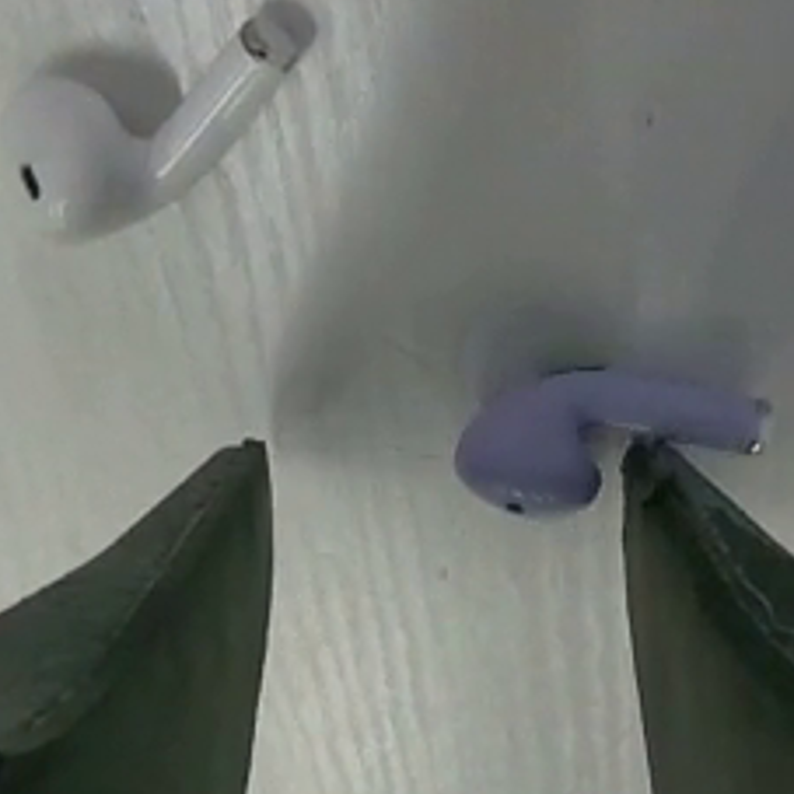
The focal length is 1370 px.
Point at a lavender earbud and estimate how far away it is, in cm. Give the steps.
Pixel: (522, 452)
Edge pixels: (461, 474), (725, 392)
Size in pixels = √((725 − 461)² + (474 − 392)²) = 276 px
Actual size ≈ 3.0 cm
Depth = focal length × actual size ÷ size in pixels = 1370 × 3.0 ÷ 276 = 14.9 cm
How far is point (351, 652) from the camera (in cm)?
17.4
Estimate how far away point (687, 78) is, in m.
0.126
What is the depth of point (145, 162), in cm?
13.4
